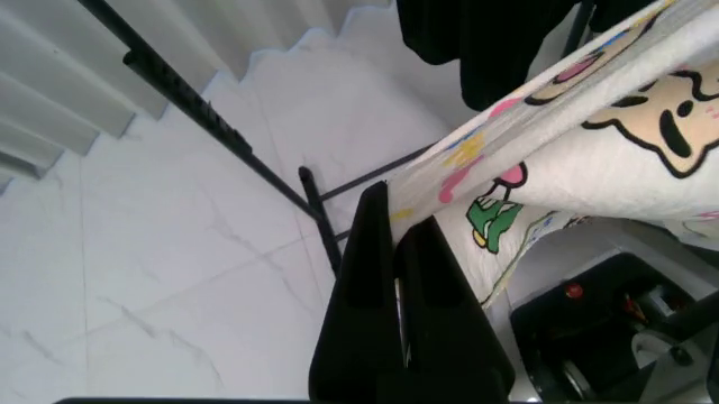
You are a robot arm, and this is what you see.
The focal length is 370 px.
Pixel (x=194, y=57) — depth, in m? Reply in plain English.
The distance from the camera to pixel (x=194, y=57) is 1.334 m.
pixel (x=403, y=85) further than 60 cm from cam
yes
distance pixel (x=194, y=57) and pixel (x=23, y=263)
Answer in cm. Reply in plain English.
In the real scene, pixel (x=194, y=57) and pixel (x=23, y=263) are separated by 100.5 cm, point to point.
